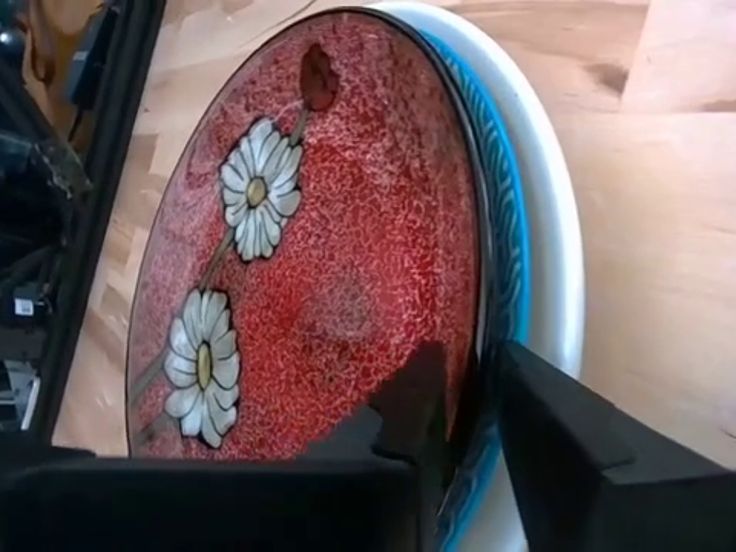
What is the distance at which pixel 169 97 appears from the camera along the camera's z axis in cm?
42.3

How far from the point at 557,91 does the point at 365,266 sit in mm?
81

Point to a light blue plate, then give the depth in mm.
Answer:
(508, 262), 104 mm

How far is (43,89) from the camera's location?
46.50 inches

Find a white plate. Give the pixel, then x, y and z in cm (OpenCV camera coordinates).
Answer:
(560, 230), at (4.2, -1.0, 10.5)

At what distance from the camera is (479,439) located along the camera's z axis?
0.10m

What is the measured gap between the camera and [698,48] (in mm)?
120

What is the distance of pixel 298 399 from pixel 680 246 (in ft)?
0.37

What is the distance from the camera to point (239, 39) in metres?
0.34

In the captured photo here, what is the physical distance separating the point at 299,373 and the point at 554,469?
9.6 cm

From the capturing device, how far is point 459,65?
125 millimetres

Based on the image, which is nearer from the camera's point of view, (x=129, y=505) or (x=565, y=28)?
(x=129, y=505)

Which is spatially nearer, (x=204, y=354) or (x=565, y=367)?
(x=565, y=367)

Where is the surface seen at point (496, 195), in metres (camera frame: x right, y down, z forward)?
(0.029, -0.018, 0.109)

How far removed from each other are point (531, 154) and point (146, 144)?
0.41m

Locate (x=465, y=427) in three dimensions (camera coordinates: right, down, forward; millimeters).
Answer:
(20, 30, 98)

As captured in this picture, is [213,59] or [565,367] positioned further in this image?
[213,59]

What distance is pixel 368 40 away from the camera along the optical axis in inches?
5.78

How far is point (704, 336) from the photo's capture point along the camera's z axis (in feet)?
0.36
